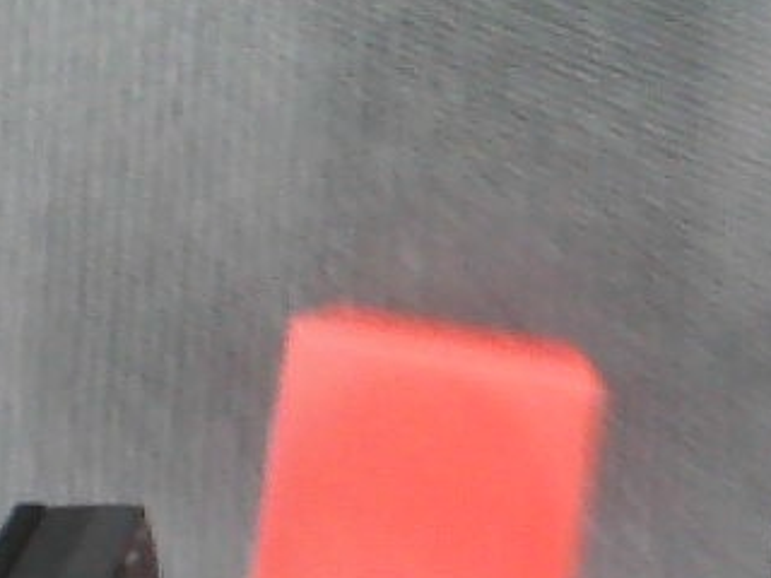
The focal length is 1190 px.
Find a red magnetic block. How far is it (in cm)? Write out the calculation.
Pixel: (434, 449)
Edge pixels: (267, 477), (584, 524)
Span in pixels = sqrt((584 - 267)^2 + (524 - 477)^2) = 320 px
Actual span ≈ 3.3 cm
Depth = focal length * actual span / span in pixels = 1190 * 3.3 / 320 = 12.3 cm
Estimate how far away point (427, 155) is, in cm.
15.7
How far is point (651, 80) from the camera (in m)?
0.156
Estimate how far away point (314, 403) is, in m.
0.123
